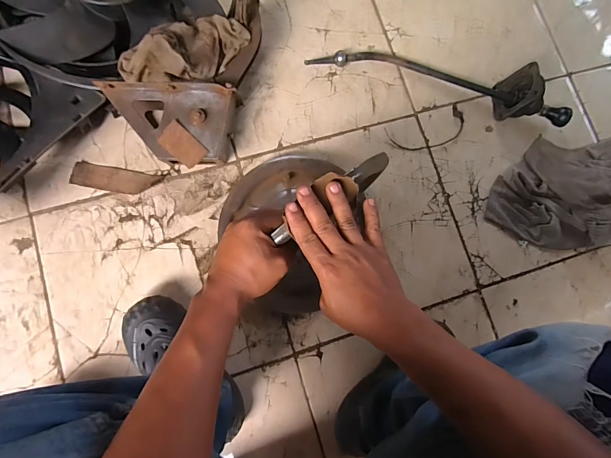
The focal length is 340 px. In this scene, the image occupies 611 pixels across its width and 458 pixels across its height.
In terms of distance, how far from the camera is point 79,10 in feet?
2.061

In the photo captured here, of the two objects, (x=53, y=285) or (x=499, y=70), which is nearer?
(x=53, y=285)

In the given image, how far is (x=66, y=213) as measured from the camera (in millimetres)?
684

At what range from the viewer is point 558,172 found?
2.295ft

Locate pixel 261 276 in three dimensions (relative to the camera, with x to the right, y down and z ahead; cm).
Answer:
(-4.4, 5.0, 36.3)

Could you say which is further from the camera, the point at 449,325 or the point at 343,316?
the point at 449,325

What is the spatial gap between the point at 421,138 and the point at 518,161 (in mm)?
223

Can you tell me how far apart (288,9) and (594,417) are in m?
0.851

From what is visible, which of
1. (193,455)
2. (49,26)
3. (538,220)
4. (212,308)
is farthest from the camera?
(538,220)

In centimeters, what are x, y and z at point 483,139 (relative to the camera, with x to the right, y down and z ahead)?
(39.9, -19.9, 73.9)

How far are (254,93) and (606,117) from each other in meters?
0.805

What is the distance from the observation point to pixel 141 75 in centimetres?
61.4

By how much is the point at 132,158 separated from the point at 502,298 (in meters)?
0.804

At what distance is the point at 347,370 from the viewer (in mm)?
646

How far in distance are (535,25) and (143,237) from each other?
99.4cm

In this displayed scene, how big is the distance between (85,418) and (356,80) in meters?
0.724

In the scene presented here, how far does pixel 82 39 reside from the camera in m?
0.642

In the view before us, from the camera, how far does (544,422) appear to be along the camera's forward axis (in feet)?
0.831

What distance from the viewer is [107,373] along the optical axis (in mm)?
631

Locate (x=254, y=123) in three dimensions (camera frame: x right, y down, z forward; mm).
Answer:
(-104, -221, 726)

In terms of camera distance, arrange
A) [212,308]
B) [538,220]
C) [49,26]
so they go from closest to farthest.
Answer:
[212,308]
[49,26]
[538,220]

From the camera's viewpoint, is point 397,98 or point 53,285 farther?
point 397,98

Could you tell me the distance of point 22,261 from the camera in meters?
0.668
